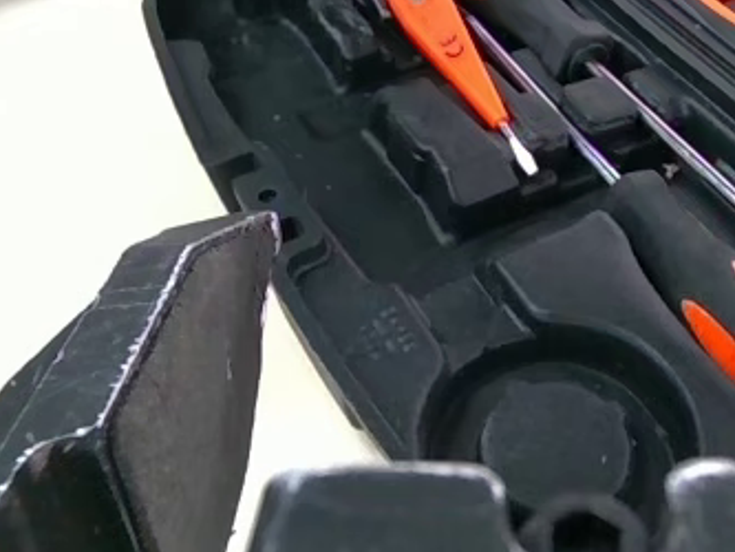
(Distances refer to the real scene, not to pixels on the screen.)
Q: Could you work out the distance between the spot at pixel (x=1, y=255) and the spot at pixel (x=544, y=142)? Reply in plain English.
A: Just about 153 millimeters.
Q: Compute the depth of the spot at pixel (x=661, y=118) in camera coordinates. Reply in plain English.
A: Roughly 241 millimeters from the viewpoint.
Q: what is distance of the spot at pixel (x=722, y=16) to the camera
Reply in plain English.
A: Its depth is about 256 millimeters.
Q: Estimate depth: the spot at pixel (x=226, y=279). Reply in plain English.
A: Estimated at 88 millimeters.
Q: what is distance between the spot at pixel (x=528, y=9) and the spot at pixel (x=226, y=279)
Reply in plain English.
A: Looks like 213 millimeters.
